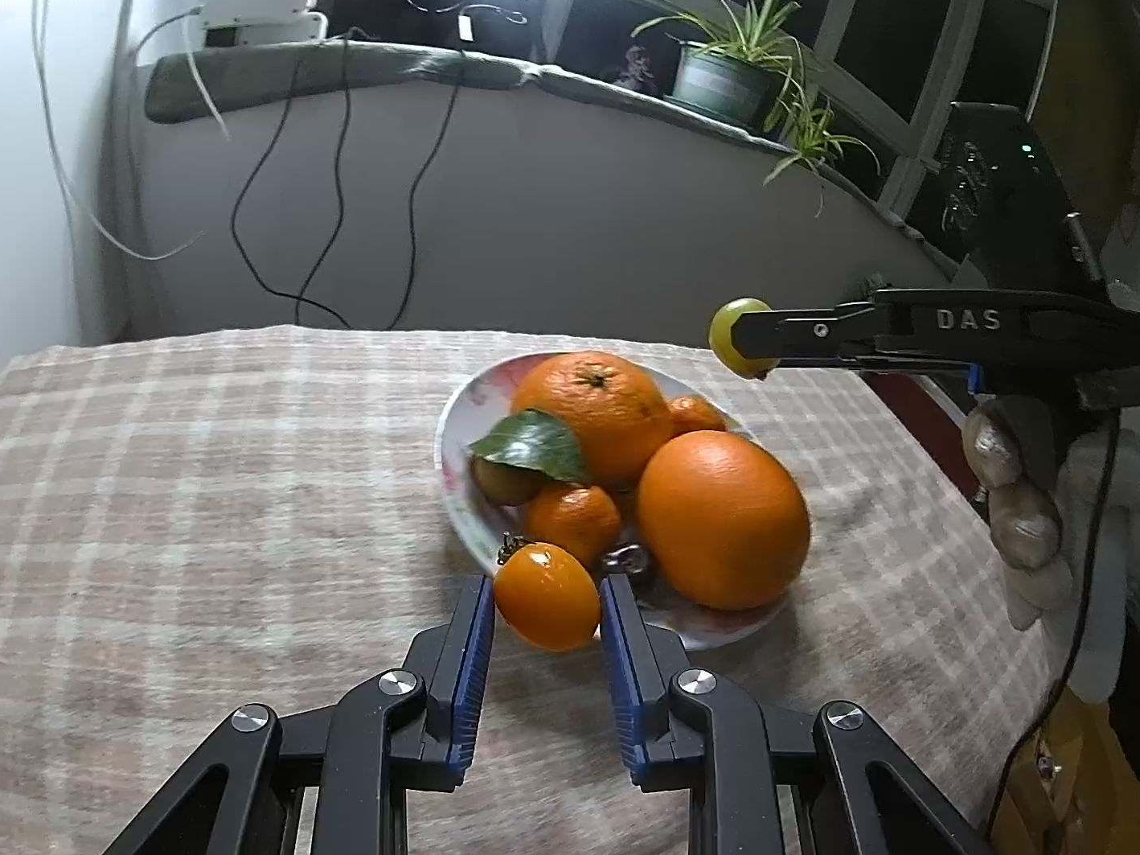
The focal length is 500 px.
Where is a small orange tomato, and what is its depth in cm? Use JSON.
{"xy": [549, 600], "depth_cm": 11.3}
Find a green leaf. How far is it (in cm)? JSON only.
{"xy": [536, 440], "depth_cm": 19.2}
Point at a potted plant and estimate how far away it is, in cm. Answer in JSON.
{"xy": [727, 73], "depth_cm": 49.5}
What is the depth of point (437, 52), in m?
0.37
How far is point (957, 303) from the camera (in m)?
0.10
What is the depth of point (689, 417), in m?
0.24
